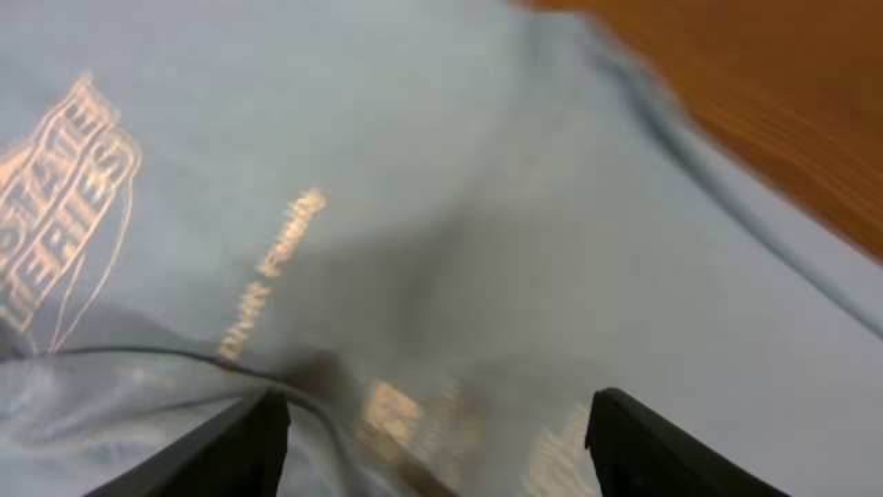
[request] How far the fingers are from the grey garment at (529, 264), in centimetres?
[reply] 8.5 cm.
